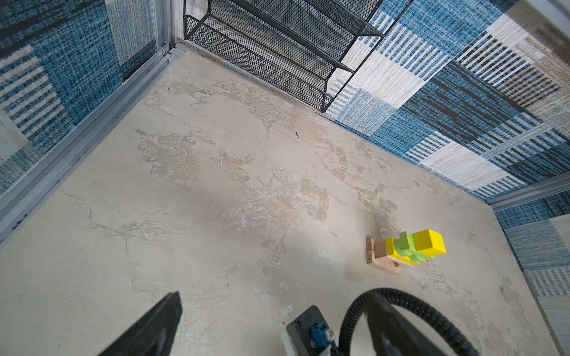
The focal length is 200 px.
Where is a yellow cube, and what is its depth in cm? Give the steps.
Pixel: (428, 240)
Edge pixels: (426, 230), (432, 256)
Span in the image = √((432 - 426)² + (256 - 230)²) = 27 px
Physical span ≈ 4.3 cm
Distance = focal length × physical span / span in the image = 200 × 4.3 / 27 = 31.9 cm
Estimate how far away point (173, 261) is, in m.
0.282
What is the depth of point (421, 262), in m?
0.460
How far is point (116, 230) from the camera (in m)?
0.274
